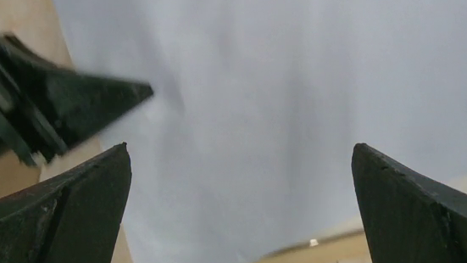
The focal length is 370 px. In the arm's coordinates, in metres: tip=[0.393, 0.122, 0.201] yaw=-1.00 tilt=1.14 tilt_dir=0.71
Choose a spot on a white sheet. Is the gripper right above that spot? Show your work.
White sheet: at (298, 48)
Going straight down, the gripper lands at: (307, 175)
Gap right in the picture ≈ -0.002 m
Gap up in the picture ≈ 0.112 m
Picture right, in the arm's axes = (cos(yaw), sin(yaw)) = (cos(-1.00), sin(-1.00)) = (0.540, -0.841)
Picture up, in the arm's axes = (-sin(yaw), cos(yaw)) = (0.841, 0.540)
Move = gap right × picture right + gap up × picture up = -0.002 × (0.540, -0.841) + 0.112 × (0.841, 0.540) = (0.093, 0.062) m
New position = tip + move = (0.393, 0.122) + (0.093, 0.062) = (0.486, 0.184) m
Length of the move = √(0.093² + 0.062²) = 0.112 m
Lined up (within 0.02 m)? 0.112 ≥ 0.02, so no
